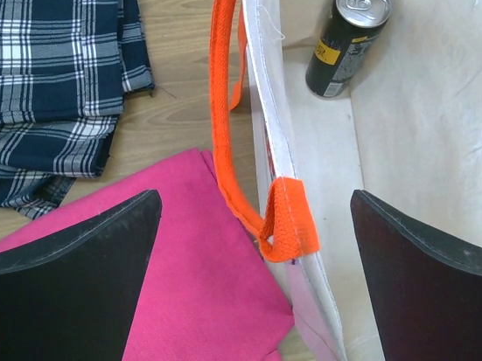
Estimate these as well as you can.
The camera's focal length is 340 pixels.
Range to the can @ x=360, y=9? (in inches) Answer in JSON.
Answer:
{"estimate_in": 13}
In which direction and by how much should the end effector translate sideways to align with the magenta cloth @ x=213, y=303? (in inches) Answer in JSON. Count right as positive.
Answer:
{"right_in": -2}
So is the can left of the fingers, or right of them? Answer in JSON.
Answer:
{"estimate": "right"}
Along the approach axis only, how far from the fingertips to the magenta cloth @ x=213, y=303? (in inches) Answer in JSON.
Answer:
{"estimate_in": 1}
